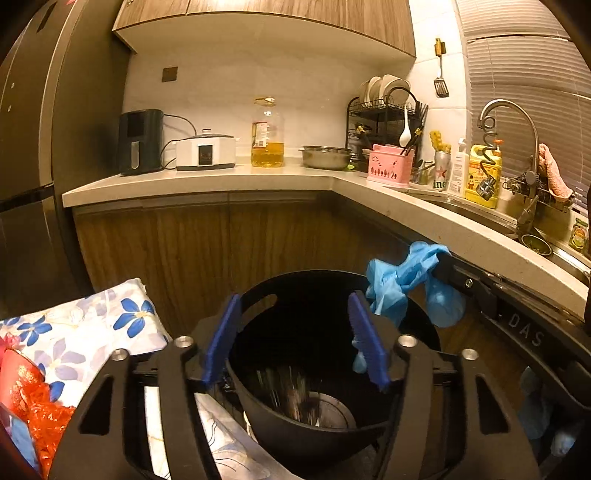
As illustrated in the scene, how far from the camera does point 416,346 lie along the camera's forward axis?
0.068 metres

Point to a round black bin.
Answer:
(332, 439)

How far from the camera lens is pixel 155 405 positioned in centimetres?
16.0

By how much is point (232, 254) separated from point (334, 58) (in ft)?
4.109

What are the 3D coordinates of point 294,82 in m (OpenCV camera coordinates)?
(0.001, -0.881, 1.045)

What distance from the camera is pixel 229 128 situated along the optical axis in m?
1.053

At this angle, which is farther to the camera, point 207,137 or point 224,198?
point 207,137

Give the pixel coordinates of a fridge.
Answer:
[26, 148]

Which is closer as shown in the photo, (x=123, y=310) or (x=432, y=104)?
(x=123, y=310)

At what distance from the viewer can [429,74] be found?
29.75 inches

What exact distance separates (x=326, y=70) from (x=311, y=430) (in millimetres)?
1475

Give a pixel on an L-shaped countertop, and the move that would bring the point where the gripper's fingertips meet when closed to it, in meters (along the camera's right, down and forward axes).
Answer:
(222, 181), offset (-0.212, -0.213, 0.507)

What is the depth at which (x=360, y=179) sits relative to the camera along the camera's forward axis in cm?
72.2

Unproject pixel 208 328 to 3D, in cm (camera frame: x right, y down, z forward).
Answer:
(-3.5, 3.6, 8.5)

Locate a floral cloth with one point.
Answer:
[92, 325]

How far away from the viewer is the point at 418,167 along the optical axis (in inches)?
35.75

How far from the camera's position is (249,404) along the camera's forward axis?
5.49 inches

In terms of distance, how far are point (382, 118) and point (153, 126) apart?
3.850 feet

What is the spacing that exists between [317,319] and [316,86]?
1.257 metres

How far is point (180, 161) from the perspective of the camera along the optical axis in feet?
2.670

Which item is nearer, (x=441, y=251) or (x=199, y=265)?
(x=441, y=251)
